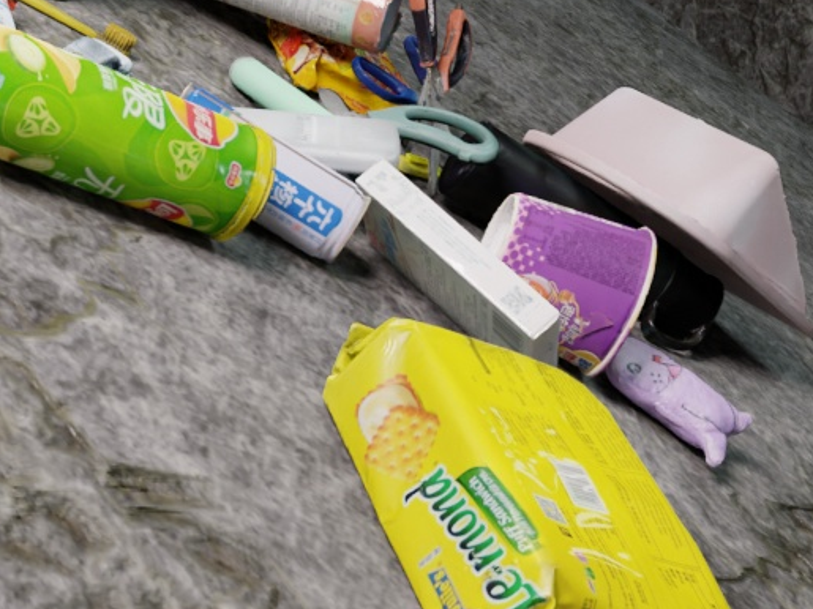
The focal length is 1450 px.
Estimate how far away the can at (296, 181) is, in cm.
90.2
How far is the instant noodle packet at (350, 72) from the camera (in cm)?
125.6
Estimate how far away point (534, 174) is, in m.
1.113
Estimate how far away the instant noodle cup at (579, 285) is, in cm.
98.2
